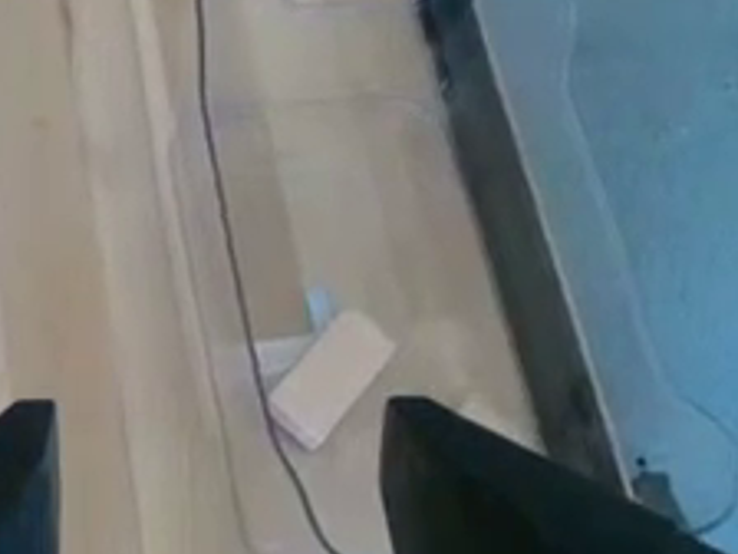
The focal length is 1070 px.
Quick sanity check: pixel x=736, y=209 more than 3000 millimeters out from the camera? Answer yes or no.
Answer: No.
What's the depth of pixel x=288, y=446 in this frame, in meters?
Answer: Approximately 0.482 meters.
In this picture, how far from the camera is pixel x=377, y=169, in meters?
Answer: Approximately 0.561 meters.
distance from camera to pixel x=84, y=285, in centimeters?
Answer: Approximately 47.7 centimeters.
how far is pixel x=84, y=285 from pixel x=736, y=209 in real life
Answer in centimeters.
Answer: Approximately 149.6 centimeters.
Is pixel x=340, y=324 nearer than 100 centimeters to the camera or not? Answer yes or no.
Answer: Yes.
